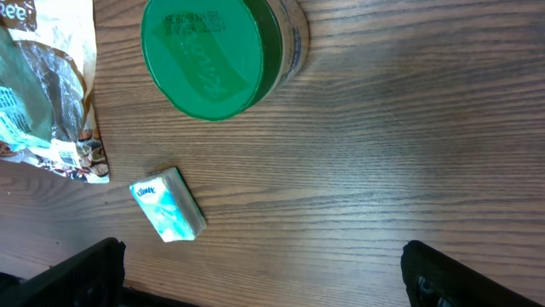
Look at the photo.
offset from gripper axis to the green Knorr lid: 2.5 cm to the left; 6.6 cm up.
left or right the Kleenex pack: Left.
end effector to the Kleenex pack axial: 15.4 cm.
the green Knorr lid distance to camera: 12.1 cm.
